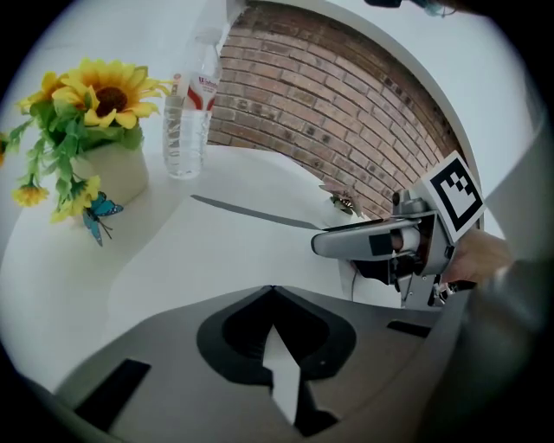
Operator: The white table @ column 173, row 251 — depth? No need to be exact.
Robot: 4 inches
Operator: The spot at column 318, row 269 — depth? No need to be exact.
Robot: 6 inches
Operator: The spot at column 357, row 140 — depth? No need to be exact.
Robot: 19 inches
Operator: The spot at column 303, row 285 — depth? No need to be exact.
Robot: 5 inches
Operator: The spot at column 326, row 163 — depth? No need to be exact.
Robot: 23 inches
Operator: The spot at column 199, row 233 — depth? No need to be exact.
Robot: 5 inches
